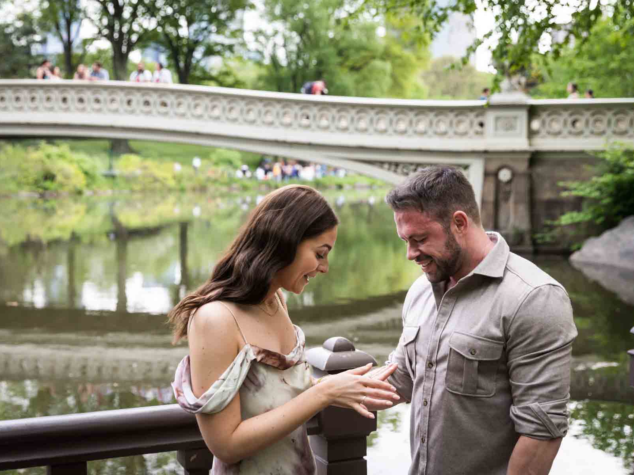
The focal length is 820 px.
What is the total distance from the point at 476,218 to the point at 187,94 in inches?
632

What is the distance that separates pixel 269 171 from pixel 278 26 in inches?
313

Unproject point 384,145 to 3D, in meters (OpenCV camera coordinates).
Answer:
(1.37, -1.87, 16.57)

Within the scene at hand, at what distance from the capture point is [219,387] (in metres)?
1.89

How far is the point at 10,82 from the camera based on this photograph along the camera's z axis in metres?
19.1

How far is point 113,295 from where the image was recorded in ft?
40.7

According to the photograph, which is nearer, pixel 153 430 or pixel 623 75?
pixel 153 430

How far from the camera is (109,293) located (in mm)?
12563

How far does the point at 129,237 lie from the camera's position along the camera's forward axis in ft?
66.0

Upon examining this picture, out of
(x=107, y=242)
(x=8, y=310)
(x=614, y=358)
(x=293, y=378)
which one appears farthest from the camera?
(x=107, y=242)

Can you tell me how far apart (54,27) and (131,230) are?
26.8 metres

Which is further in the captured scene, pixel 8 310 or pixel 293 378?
pixel 8 310

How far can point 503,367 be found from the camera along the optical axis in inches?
86.5

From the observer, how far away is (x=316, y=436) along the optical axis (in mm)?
2557

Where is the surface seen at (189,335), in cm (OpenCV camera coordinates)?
(-30, 23, 195)

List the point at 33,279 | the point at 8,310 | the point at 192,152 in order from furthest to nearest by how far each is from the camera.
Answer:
the point at 192,152 → the point at 33,279 → the point at 8,310

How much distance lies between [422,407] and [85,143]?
46.1m

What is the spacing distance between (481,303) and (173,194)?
37835 mm

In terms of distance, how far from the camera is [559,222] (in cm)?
1565

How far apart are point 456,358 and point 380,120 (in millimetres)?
14746

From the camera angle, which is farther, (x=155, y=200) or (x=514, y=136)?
(x=155, y=200)

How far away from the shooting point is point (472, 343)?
2195mm

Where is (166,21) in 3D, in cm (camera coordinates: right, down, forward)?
(-751, -1074, 4057)
